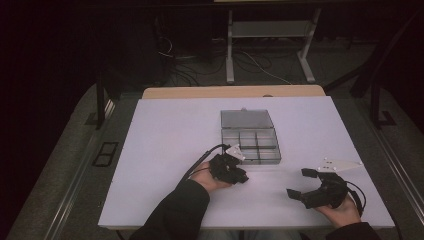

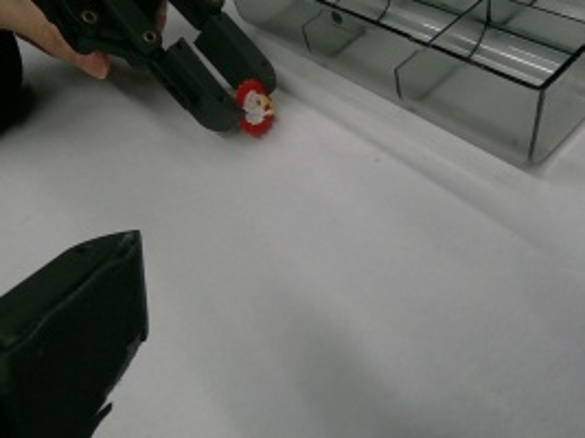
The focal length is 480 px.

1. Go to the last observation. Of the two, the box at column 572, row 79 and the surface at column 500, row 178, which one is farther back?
surface at column 500, row 178
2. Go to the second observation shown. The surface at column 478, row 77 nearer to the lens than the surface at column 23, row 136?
yes
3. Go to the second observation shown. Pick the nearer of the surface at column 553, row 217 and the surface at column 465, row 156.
surface at column 553, row 217
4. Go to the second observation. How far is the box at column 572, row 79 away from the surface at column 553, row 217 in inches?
1.8
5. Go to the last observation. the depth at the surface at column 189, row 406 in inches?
6.4
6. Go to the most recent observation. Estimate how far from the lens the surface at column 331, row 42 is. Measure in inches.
8.4
